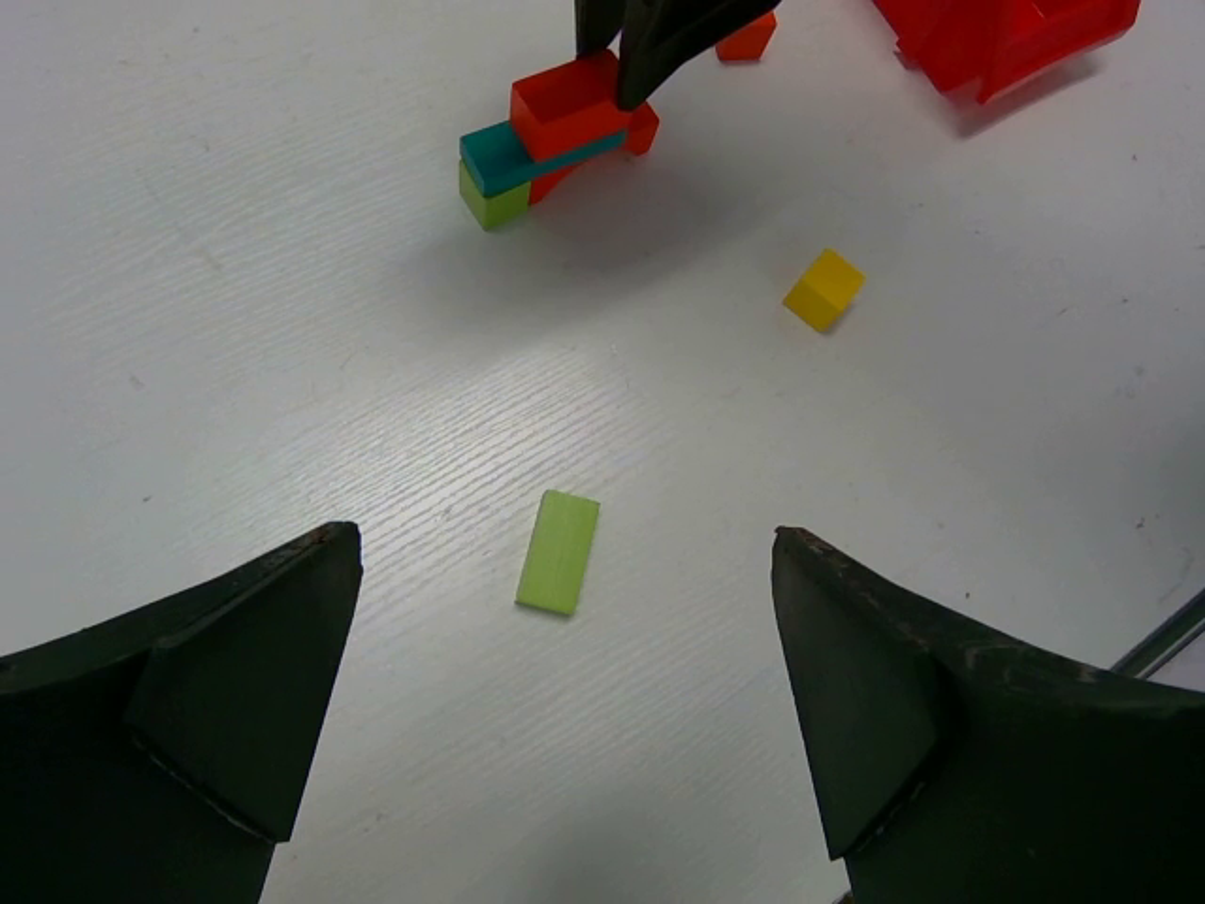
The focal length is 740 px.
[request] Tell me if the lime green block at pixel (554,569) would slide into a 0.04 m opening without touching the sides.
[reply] Yes.
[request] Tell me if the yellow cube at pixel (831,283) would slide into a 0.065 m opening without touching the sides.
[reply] Yes.
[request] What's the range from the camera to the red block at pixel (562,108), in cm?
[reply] 31.4 cm.
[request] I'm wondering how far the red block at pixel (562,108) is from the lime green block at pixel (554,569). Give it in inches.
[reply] 7.7 in.
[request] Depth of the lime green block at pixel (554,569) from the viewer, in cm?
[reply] 31.3 cm.
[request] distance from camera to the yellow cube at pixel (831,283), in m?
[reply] 0.355 m.
